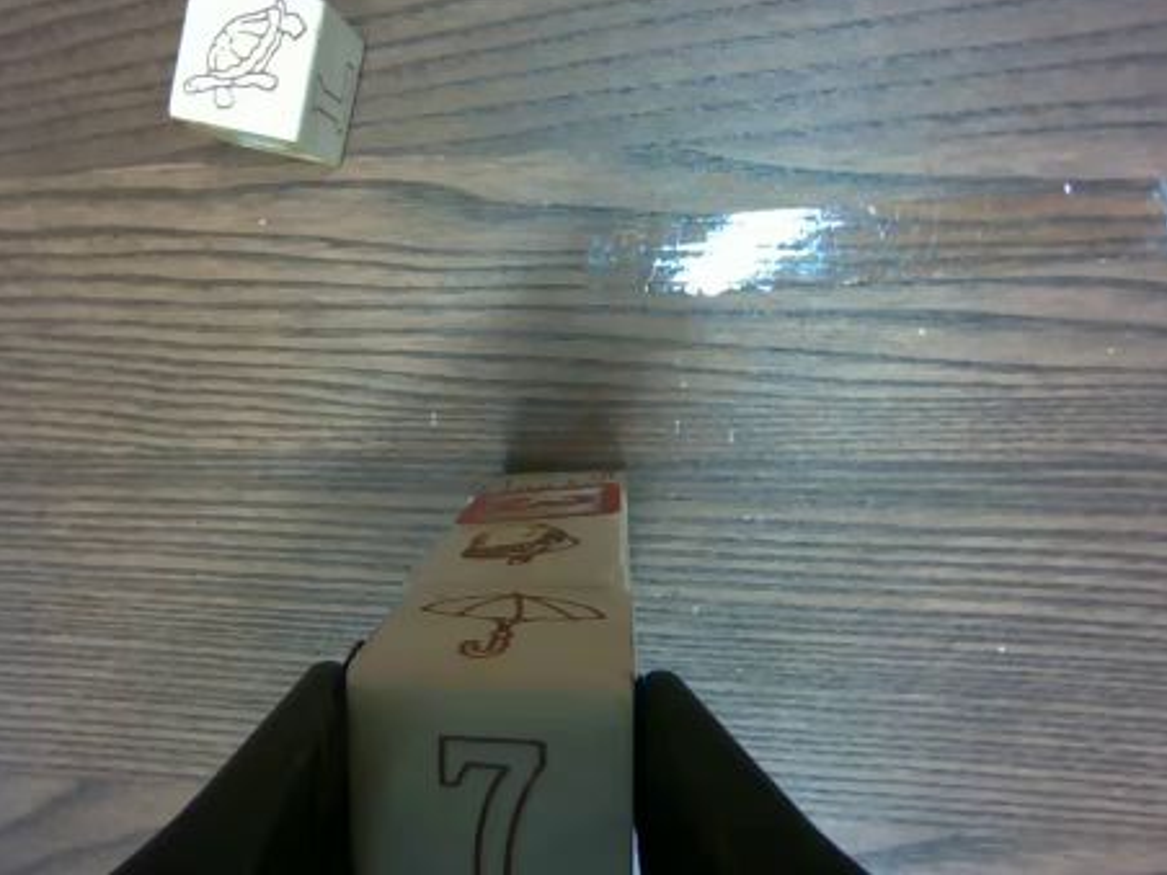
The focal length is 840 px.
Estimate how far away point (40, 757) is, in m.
0.230
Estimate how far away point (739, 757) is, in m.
0.073
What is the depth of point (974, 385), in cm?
19.1
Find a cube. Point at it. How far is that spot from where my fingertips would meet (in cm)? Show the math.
Where the fingertips would meet: pixel (517, 715), depth ≈ 9.5 cm
Cube: pixel (264, 83), depth ≈ 17.7 cm
Ahead = object depth - fingertip depth = 17.7 - 9.5 = 8.2 cm
Right of the fingertips ≈ -5.4 cm
Down from the fingertips ≈ -10.3 cm
Distance = √(ahead² + right² + down²) = √(8.2² + (-5.4)² + (-10.3)²) = 14.2 cm
